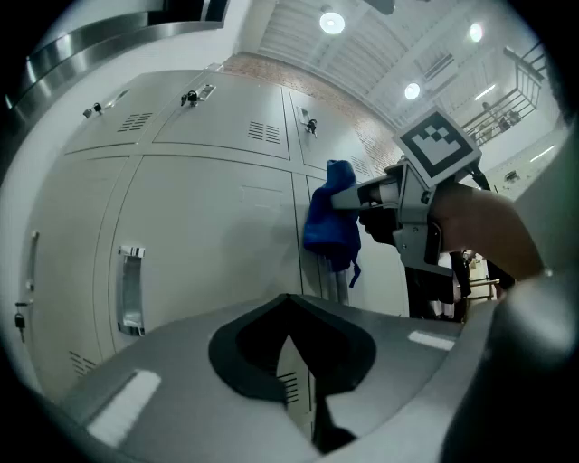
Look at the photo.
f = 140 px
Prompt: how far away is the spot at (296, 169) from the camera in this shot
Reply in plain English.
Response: About 25.0 cm.

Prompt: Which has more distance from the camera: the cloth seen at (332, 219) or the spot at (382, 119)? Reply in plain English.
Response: the spot at (382, 119)

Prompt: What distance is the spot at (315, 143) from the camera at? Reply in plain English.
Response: 30.9 cm or so.

